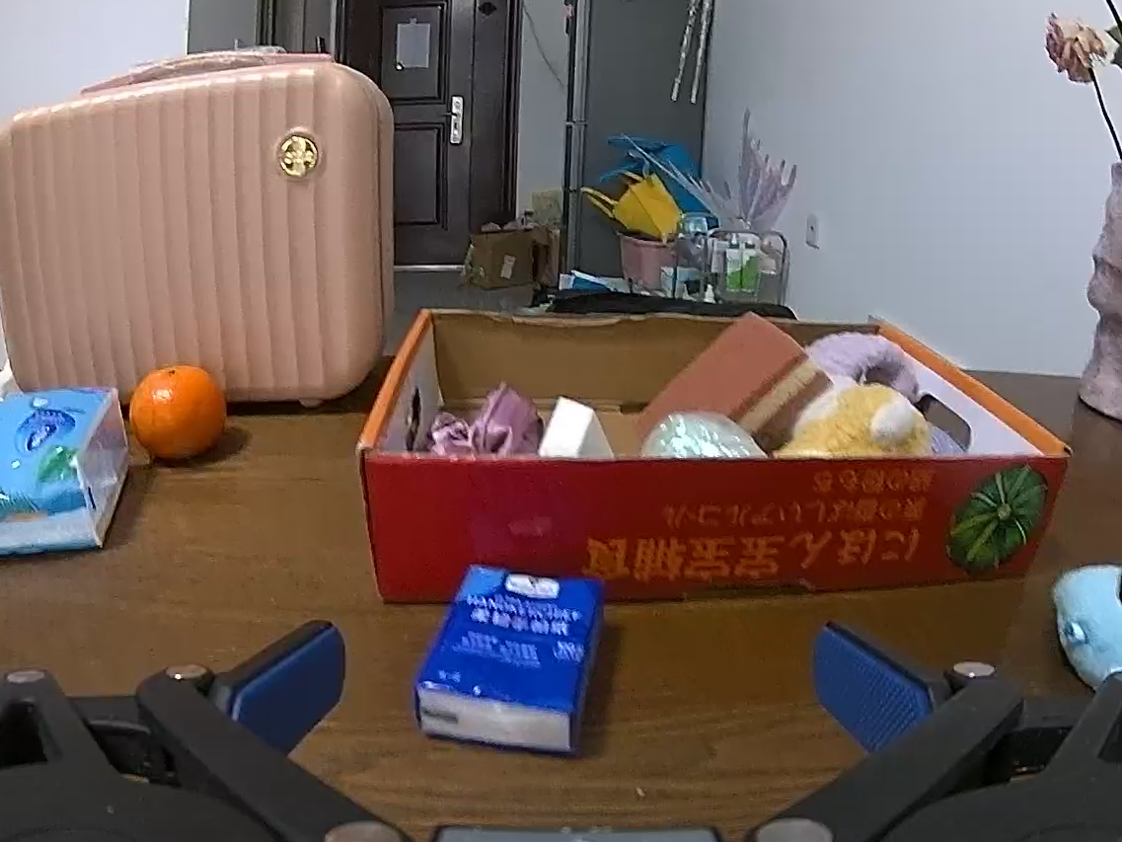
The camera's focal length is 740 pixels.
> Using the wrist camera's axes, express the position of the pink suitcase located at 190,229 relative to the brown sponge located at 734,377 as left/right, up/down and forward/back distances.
left 334 millimeters, up 105 millimeters, forward 36 millimeters
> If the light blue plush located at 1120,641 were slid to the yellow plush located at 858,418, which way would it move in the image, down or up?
up
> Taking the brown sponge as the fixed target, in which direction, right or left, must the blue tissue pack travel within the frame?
right
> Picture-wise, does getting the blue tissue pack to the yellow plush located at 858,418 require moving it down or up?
up
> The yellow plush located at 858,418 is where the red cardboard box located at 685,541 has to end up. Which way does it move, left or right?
right
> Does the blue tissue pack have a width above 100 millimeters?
no
